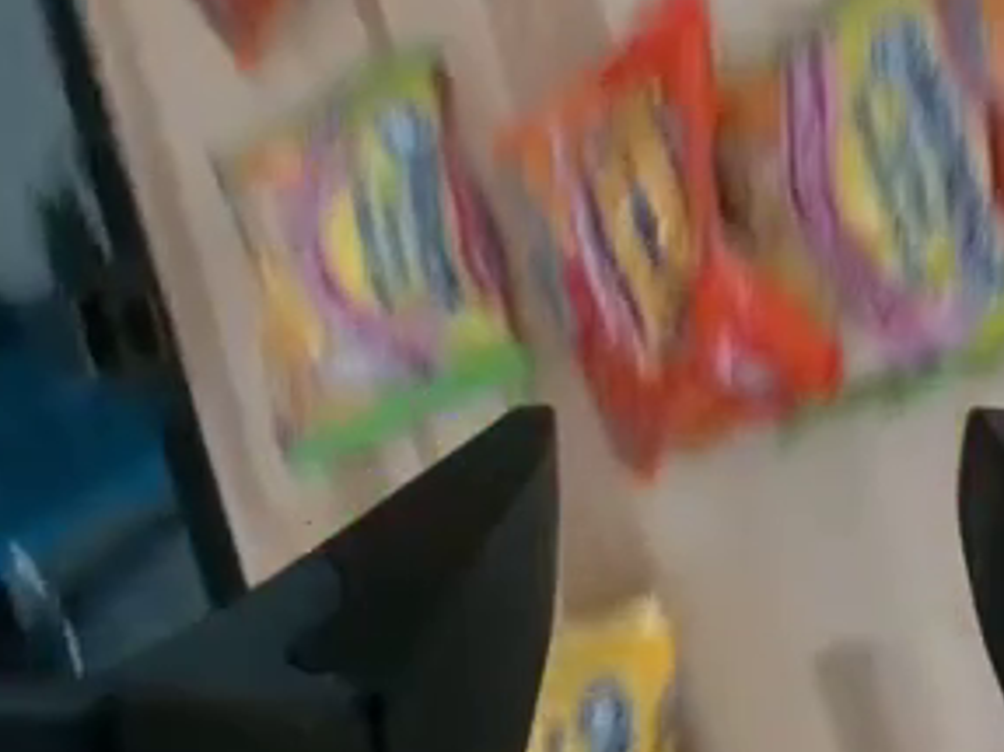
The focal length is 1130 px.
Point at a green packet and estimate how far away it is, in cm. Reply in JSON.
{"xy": [386, 316], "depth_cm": 42.9}
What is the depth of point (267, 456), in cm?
47.9
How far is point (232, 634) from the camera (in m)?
0.063
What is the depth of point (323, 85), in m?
0.474
